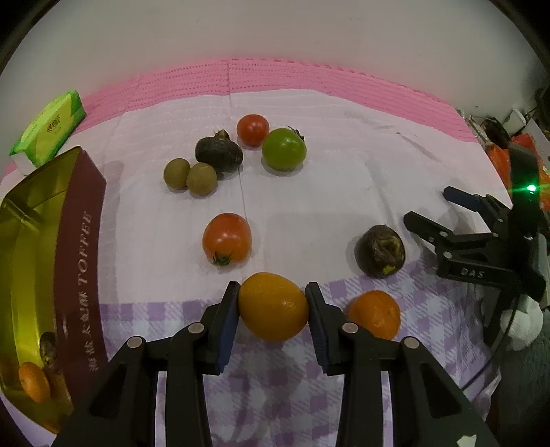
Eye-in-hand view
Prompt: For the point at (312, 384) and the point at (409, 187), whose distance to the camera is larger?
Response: the point at (409, 187)

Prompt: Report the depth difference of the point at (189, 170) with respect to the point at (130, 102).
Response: -6.5 centimeters

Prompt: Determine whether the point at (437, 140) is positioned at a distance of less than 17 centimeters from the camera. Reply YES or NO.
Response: NO

